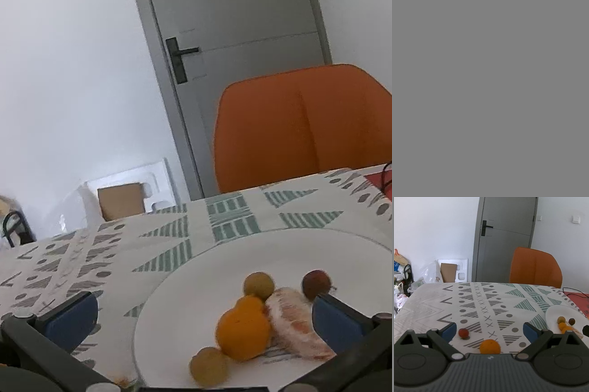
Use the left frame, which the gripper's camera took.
Depth-wise, of the point at (253, 373) and the white plate at (373, 258), the nearer is the point at (253, 373).
Depth-wise, of the point at (280, 3) and the point at (318, 246), the nearer is the point at (318, 246).
Depth-wise, of the point at (150, 120) and the point at (201, 209), the nearer is the point at (201, 209).
The z-distance from the camera to the point at (103, 18) is 146 cm.
Measured point to point, the white plate at (373, 258) and the point at (126, 102) are 154 cm apart.
